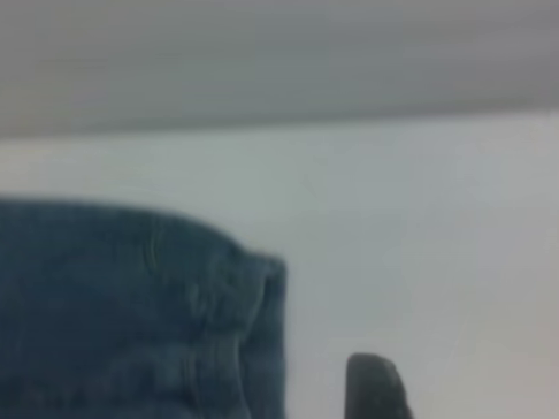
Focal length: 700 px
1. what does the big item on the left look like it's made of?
it looks like some kind of fabric, maybe denim.
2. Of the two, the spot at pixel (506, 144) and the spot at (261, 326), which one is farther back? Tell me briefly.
That would be the spot at pixel (506, 144).
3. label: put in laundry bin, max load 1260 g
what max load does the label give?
1260 g
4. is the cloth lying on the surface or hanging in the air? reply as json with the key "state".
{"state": "lying on the surface"}
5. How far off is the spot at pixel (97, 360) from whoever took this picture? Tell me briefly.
0.54 meters or so.
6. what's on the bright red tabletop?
the tabletop is actually white or pale, not red, and there's a piece of cloth on it.
